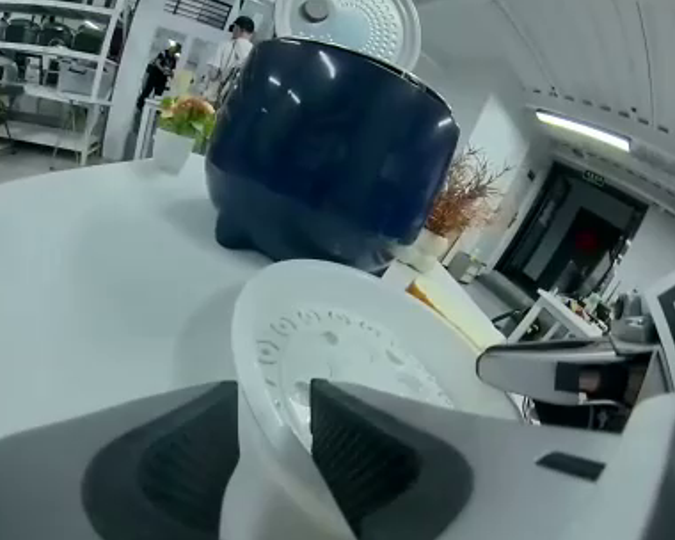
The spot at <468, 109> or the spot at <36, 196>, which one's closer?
the spot at <36, 196>
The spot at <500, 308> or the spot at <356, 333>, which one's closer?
the spot at <356, 333>
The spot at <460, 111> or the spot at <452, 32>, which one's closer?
the spot at <452, 32>
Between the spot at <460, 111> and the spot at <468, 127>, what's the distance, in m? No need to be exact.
0.3 meters
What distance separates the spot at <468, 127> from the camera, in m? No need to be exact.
3.0 meters
